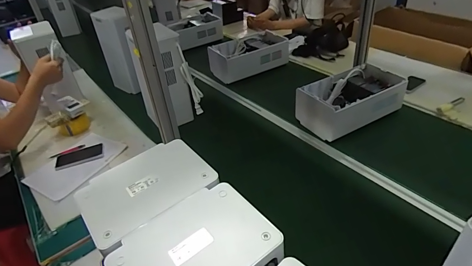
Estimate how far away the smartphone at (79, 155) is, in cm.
112.6
